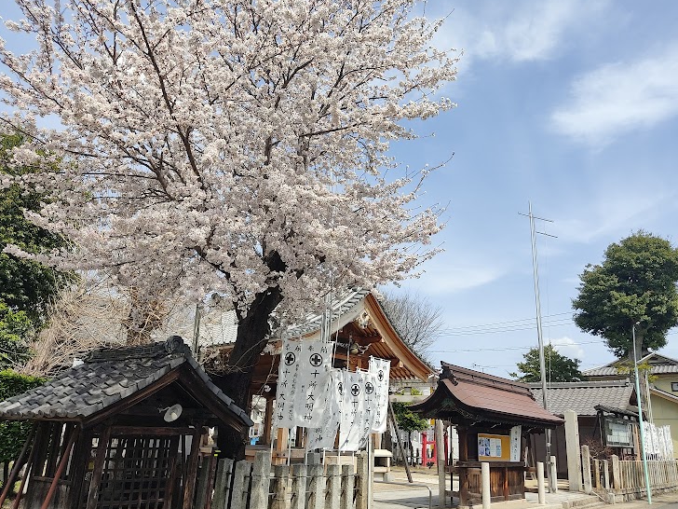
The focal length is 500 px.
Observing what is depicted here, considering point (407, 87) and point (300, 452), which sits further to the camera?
point (300, 452)

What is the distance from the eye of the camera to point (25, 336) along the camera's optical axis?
18.0m

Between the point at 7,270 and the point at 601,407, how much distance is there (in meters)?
24.9

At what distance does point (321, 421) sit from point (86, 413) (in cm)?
466

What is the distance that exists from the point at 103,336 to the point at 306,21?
41.8ft

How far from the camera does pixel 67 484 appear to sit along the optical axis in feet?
22.6

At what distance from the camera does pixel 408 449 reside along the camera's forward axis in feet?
94.8

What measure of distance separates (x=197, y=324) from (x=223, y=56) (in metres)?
6.97

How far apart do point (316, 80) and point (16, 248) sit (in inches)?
248

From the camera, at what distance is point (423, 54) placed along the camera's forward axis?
10.4 meters

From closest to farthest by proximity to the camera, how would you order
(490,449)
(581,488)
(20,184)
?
(20,184)
(490,449)
(581,488)

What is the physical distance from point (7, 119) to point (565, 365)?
44.5 metres

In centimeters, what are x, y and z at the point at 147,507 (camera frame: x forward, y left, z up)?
(745, 287, -379)

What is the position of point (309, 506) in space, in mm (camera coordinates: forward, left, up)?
(8581, 508, -4384)

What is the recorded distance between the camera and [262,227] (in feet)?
29.9

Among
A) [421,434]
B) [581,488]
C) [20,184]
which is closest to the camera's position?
[20,184]

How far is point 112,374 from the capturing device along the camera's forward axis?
25.0ft

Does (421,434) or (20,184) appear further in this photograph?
(421,434)

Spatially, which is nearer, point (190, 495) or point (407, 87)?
point (190, 495)

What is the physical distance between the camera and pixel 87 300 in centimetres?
1777

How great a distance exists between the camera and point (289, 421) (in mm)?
9558

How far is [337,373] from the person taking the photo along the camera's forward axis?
10.4m

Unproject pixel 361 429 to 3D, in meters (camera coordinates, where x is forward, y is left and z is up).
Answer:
(10.43, -0.48, -3.70)
